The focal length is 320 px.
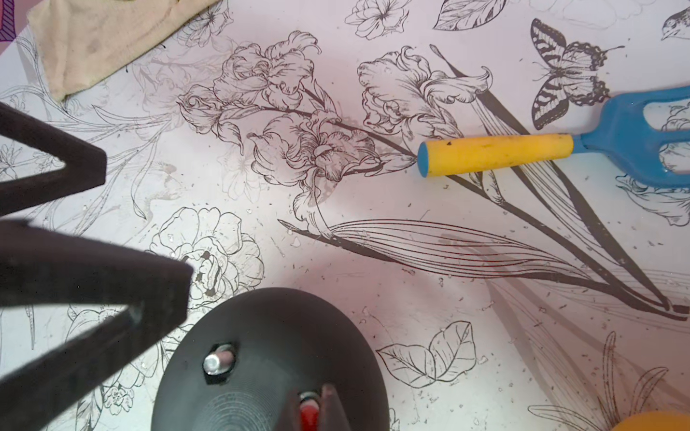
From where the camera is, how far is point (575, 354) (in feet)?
0.745

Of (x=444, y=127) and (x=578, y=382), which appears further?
(x=444, y=127)

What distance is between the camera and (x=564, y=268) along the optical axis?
0.795 feet

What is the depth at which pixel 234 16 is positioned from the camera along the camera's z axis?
322 millimetres

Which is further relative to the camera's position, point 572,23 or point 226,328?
point 572,23

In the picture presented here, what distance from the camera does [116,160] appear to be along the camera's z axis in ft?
0.929

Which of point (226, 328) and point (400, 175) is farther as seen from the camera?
point (400, 175)

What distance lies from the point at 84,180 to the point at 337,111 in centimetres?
20.2

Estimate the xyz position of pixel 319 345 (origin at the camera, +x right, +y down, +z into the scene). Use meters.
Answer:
(-0.012, 0.052, 0.138)

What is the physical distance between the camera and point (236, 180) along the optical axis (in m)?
0.272

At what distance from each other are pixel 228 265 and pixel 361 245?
0.350 ft

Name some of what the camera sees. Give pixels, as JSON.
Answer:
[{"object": "red sleeve", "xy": [307, 424]}]

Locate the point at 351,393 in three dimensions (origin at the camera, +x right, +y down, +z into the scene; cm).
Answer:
(0.2, 6.9, 13.5)

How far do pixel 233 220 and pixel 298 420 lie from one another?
205 millimetres

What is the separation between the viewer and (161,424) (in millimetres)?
126

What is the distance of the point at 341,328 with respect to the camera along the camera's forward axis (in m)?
0.156

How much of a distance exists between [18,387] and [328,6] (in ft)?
1.133

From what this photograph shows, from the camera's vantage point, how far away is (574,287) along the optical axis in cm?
23.9
